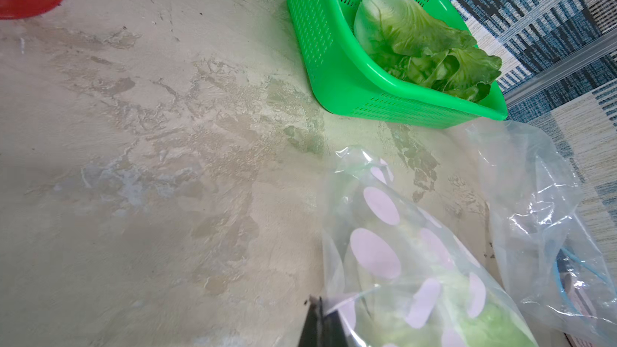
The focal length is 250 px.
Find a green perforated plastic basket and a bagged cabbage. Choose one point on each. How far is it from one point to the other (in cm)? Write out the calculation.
Green perforated plastic basket: at (354, 87), depth ≈ 25.0 cm
Bagged cabbage: at (428, 53), depth ≈ 30.4 cm
Difference across the image ≈ 11.2 cm
Depth difference = 30.4 - 25.0 = 5.4 cm
Straight-line distance = √(difference across the image² + depth difference²) = √(11.2² + 5.4²) = 12.4 cm
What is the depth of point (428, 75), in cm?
32.1
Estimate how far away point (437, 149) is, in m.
0.426
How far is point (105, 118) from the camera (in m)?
0.170
